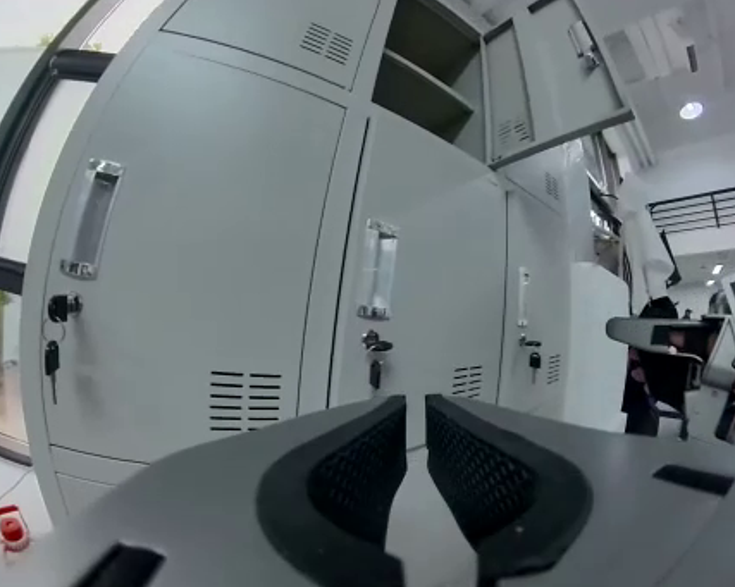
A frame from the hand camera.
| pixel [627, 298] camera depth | 695 millimetres |
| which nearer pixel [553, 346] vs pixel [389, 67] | Pixel [389, 67] |
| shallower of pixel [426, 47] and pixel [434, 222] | Pixel [434, 222] |
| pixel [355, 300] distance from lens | 292 millimetres |
